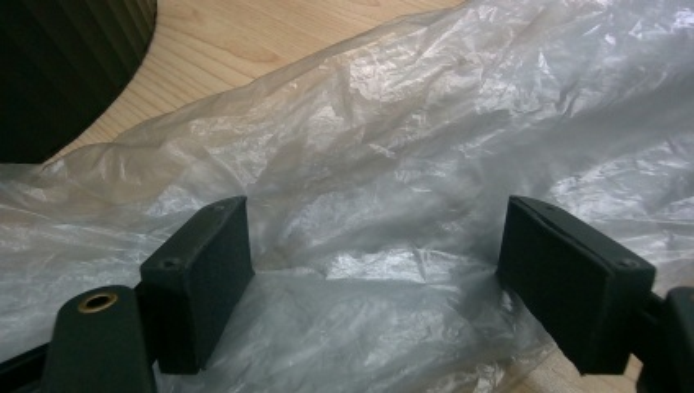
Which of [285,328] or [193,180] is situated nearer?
[285,328]

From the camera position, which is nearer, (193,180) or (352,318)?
(352,318)

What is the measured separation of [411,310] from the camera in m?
0.095

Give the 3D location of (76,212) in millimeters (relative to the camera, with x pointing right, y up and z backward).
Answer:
(-87, -5, -114)

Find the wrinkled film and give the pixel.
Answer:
[426,164]

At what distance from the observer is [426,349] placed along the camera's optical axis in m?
0.090

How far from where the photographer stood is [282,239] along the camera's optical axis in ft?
0.357

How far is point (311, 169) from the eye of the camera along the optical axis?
11.8cm

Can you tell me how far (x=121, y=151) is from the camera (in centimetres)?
12.8

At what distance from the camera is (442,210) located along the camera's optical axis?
110mm

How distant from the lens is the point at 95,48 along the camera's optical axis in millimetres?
125

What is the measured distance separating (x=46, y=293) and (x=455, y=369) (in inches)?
4.39

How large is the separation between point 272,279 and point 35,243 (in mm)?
76

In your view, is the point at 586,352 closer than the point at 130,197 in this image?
Yes

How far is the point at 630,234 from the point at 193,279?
116 millimetres

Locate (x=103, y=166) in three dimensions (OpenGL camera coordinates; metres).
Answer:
(-0.085, 0.011, -0.125)

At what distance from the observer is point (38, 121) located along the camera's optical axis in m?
0.121

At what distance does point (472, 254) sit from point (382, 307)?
34 mm
